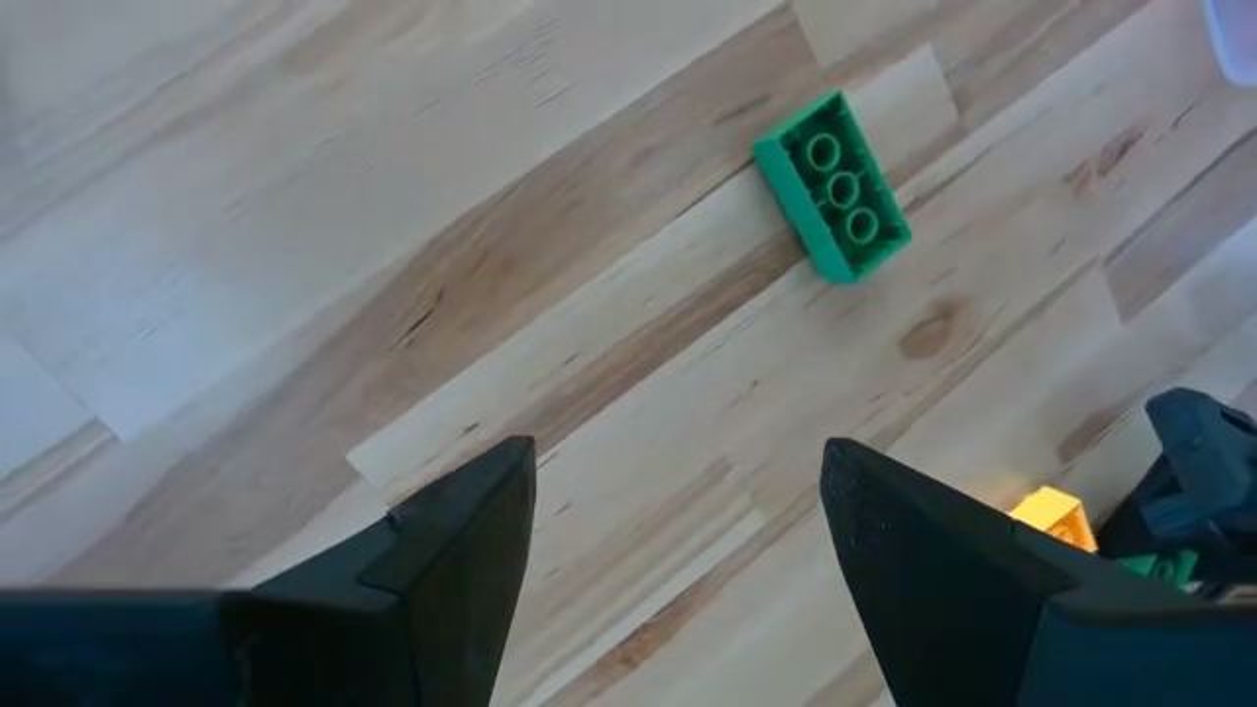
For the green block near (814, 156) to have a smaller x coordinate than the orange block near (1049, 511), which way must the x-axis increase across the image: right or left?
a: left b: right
b
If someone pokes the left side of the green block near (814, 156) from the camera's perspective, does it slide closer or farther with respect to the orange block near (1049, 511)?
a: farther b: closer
b
